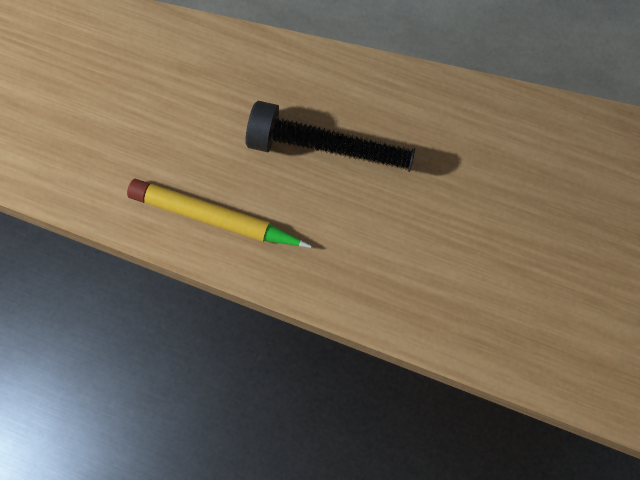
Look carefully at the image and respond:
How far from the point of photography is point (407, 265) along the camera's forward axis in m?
0.615

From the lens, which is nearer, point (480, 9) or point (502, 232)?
point (480, 9)

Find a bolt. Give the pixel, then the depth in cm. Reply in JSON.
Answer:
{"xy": [319, 139], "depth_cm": 61.5}

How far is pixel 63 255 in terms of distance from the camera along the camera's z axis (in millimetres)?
1468

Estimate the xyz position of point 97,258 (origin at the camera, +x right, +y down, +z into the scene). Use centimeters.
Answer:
(-32.9, 2.7, 146.7)

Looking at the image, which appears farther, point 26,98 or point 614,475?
point 614,475

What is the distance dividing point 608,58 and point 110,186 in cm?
31.6

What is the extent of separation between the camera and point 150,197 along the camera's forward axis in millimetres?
614

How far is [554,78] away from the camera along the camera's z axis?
2.072 feet

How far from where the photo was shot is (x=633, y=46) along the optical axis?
570 mm

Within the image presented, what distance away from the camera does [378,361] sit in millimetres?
1428

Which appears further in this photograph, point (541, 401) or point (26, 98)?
point (26, 98)

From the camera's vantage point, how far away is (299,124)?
24.30 inches

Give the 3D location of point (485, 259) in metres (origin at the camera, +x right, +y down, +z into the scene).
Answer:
(0.103, 0.012, 0.615)

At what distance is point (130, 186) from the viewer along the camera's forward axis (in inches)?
24.19

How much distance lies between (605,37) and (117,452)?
3.378 feet

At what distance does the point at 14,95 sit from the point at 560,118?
354mm

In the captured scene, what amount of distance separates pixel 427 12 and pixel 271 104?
0.361ft
